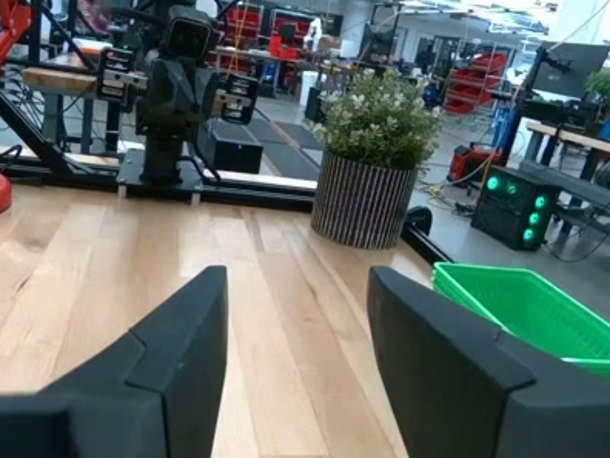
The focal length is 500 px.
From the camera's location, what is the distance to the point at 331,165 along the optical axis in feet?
2.250

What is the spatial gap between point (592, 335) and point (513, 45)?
504.4 cm

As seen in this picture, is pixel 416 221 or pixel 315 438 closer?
pixel 315 438

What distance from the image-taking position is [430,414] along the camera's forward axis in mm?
82

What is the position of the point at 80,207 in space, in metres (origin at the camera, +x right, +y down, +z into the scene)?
(-0.296, -0.028, 0.630)

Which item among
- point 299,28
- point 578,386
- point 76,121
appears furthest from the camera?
point 299,28

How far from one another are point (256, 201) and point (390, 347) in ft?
2.247

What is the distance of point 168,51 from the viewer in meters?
0.583

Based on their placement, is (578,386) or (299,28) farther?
(299,28)

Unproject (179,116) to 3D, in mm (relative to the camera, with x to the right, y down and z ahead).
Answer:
(-175, -156, 674)

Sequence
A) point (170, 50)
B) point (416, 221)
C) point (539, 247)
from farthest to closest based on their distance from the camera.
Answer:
point (539, 247), point (416, 221), point (170, 50)

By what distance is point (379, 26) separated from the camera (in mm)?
4946

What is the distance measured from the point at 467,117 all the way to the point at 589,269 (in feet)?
6.584

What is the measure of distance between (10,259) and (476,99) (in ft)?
15.894

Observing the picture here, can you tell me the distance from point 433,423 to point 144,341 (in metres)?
0.047

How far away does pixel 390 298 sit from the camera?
95 mm

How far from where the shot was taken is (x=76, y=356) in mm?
366

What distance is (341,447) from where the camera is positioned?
1.128ft

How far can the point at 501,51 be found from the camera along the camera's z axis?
4.793 m

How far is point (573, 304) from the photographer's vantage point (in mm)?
481

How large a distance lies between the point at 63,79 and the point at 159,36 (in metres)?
1.288

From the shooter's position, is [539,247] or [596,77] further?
[539,247]

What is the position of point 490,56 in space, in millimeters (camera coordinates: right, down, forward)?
(1716, -1611, 4761)
